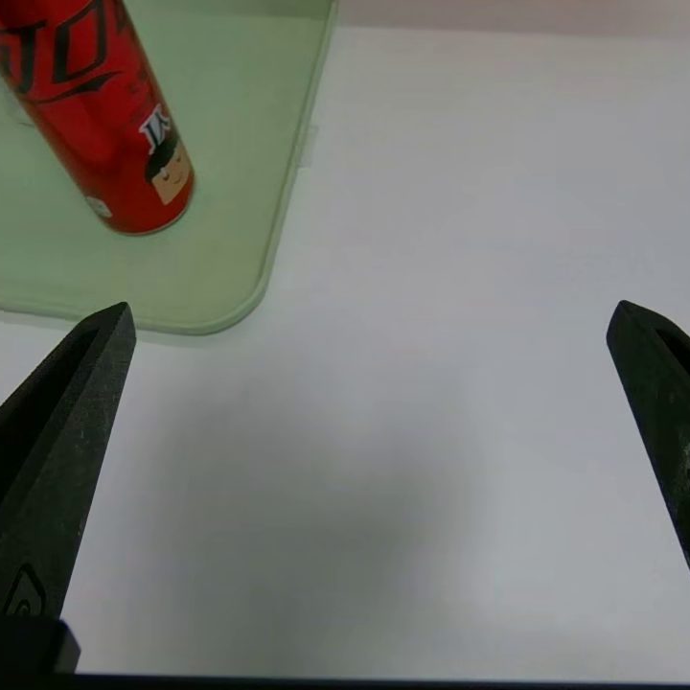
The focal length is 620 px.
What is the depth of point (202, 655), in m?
0.237
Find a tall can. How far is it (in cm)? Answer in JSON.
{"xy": [80, 105], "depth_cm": 23.9}
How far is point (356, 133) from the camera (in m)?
0.339
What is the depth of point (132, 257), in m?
0.315
